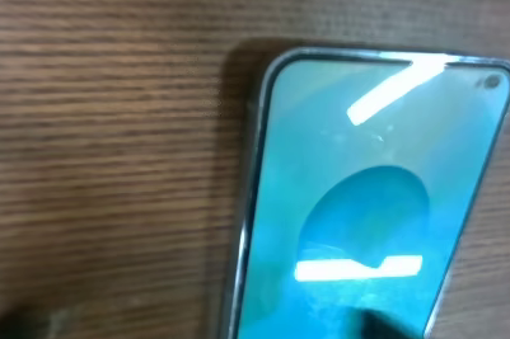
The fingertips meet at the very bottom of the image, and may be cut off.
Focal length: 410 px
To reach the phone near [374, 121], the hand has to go right.
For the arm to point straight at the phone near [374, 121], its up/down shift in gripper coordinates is 43 millimetres up.
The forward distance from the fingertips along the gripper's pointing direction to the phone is 21 millimetres.
